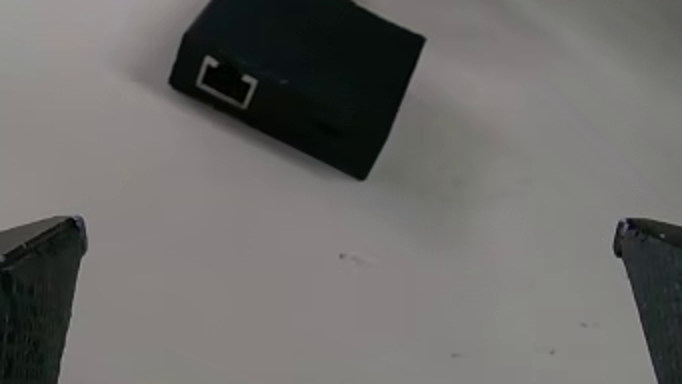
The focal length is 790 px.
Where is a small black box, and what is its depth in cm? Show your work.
Location: (287, 57)
Opposite edges: (201, 14), (397, 110)
Size in the image = sqrt((397 - 201)^2 + (110 - 14)^2) = 218 px
Real size ≈ 5.3 cm
Distance = focal length * real size / size in the image = 790 * 5.3 / 218 = 19.2 cm
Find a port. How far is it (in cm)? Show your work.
Location: (221, 79)
Opposite edges: (200, 70), (252, 96)
Size in the image = sqrt((252 - 200)^2 + (96 - 70)^2) = 58 px
Real size ≈ 1.4 cm
Distance = focal length * real size / size in the image = 790 * 1.4 / 58 = 19.1 cm
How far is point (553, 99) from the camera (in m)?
0.233
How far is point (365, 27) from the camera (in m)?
0.209
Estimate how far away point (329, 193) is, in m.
0.192
